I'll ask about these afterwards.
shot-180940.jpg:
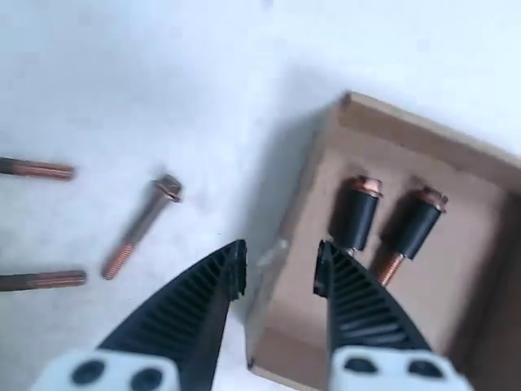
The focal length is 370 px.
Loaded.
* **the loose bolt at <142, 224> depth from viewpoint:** 21.8cm.
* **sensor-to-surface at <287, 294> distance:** 23.0cm.
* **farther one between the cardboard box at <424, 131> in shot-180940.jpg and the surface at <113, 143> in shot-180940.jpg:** The surface at <113, 143> in shot-180940.jpg.
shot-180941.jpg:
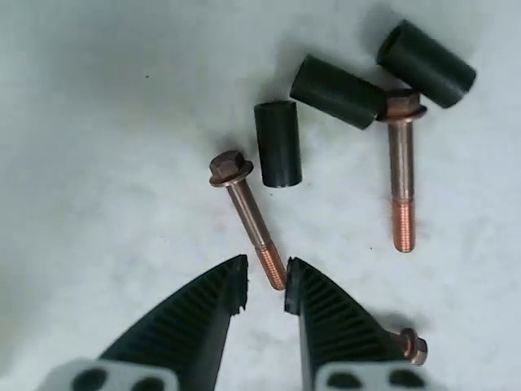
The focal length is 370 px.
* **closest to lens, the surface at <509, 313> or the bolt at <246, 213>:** The bolt at <246, 213>.
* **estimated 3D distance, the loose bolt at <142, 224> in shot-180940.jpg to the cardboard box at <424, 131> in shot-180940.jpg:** 16.1cm.
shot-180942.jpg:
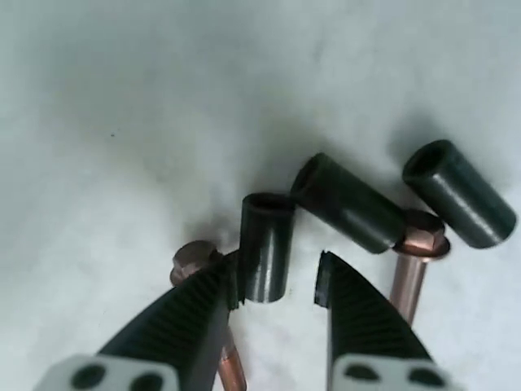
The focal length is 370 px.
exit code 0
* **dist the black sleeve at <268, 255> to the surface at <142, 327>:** 5.3cm.
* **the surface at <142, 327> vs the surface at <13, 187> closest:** The surface at <142, 327>.
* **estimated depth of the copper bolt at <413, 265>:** 13.9cm.
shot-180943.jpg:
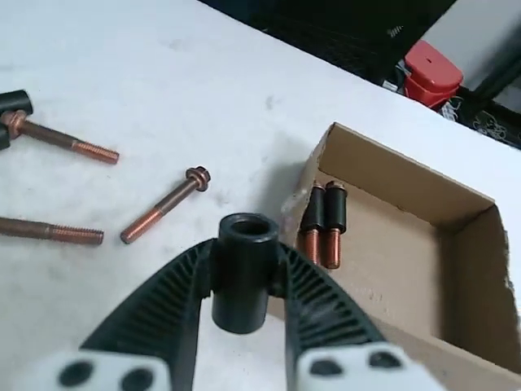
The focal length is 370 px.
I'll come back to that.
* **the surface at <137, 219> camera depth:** 23.9cm.
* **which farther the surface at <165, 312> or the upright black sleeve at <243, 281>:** The upright black sleeve at <243, 281>.
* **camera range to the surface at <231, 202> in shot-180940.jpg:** 22.4cm.
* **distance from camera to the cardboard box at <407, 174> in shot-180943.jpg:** 29.5cm.
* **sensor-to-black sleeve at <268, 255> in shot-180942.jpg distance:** 13.1cm.
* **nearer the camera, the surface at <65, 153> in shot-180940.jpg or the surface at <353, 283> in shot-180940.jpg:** The surface at <353, 283> in shot-180940.jpg.
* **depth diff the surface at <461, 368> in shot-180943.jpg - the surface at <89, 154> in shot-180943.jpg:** -4.9cm.
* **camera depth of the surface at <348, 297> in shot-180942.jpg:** 10.3cm.
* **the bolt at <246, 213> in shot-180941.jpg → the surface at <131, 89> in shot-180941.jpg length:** 7.5cm.
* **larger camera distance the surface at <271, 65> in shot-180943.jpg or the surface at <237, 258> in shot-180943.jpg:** The surface at <271, 65> in shot-180943.jpg.
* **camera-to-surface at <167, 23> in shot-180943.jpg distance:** 38.5cm.
